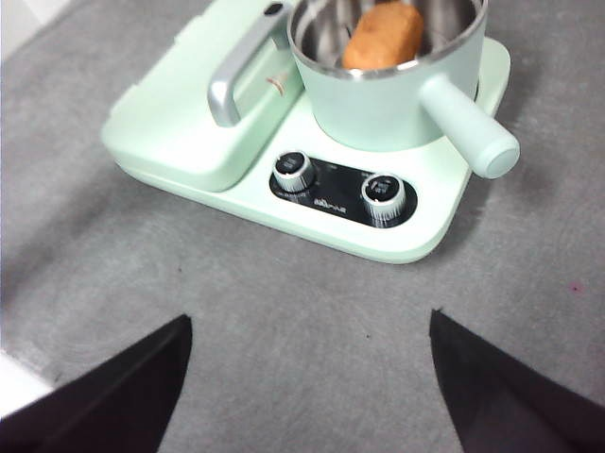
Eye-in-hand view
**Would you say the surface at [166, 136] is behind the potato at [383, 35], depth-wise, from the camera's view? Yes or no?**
yes

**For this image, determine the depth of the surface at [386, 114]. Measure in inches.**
13 in

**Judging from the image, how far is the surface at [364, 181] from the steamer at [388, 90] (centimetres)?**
7 cm

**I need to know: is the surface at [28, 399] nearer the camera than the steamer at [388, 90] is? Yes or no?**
no

